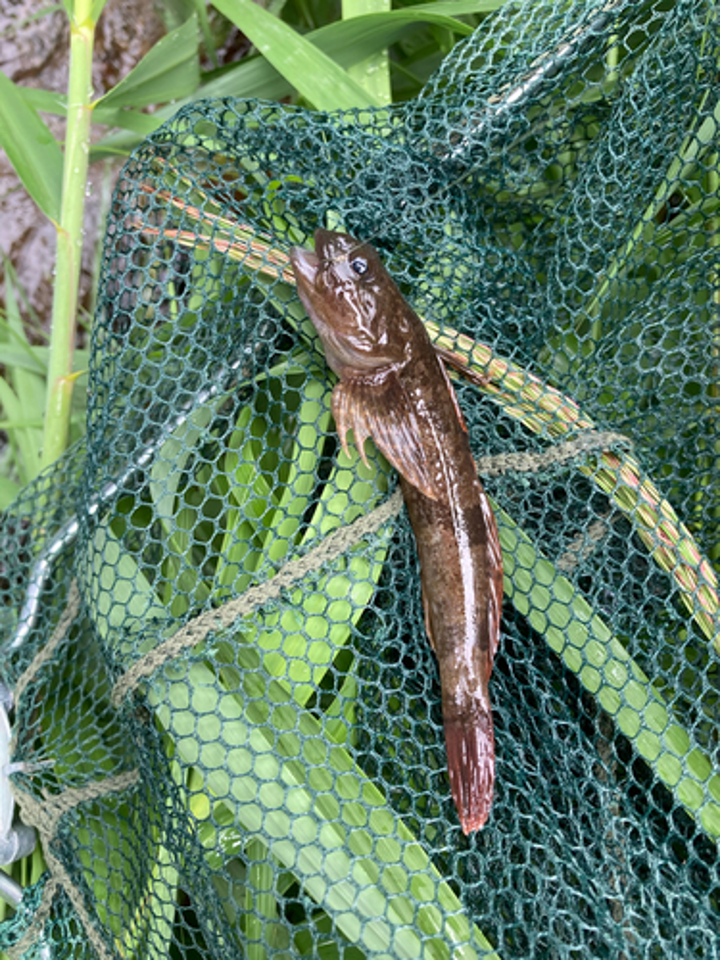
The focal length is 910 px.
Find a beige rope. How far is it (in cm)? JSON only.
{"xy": [331, 553], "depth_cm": 22.9}
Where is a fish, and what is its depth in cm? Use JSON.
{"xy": [429, 482], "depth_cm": 23.4}
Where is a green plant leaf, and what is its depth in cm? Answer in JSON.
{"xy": [160, 72], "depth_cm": 28.6}
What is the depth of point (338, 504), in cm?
24.2
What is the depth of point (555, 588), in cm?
24.3
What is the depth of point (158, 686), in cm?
22.2
